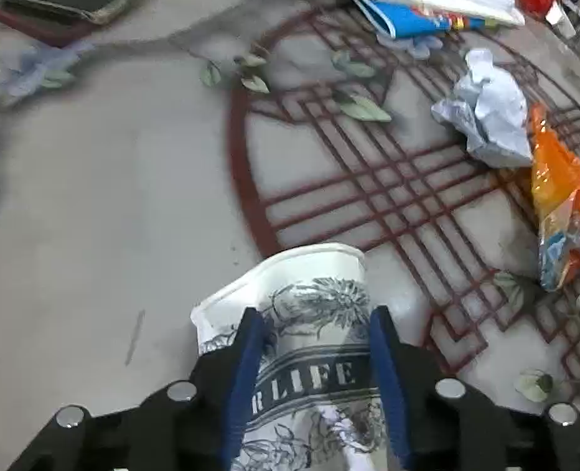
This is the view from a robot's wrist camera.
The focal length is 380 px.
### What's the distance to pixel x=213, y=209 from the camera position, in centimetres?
19.3 cm, roughly.

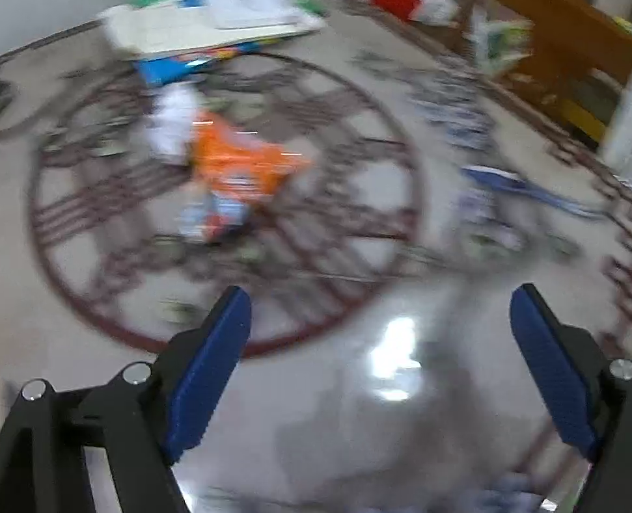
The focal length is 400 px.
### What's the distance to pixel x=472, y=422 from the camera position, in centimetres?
27.4 cm, roughly.

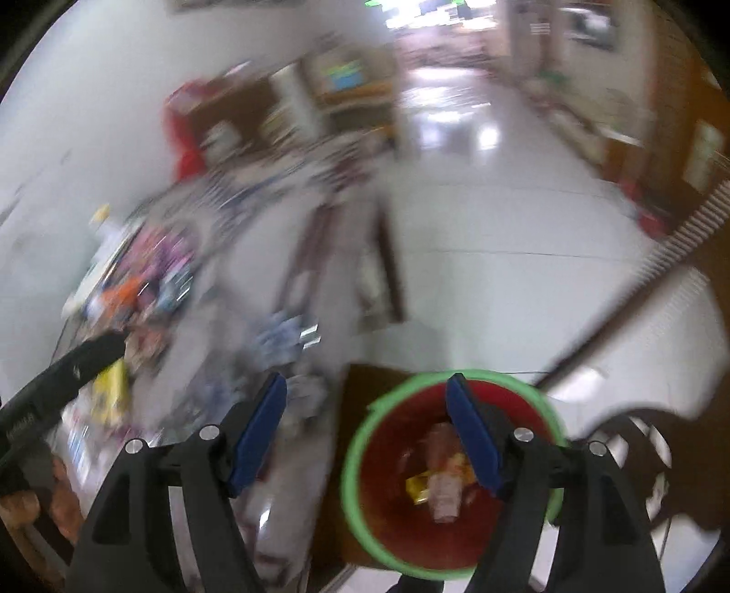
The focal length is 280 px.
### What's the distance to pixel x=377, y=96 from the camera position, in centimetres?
144.5 cm, roughly.

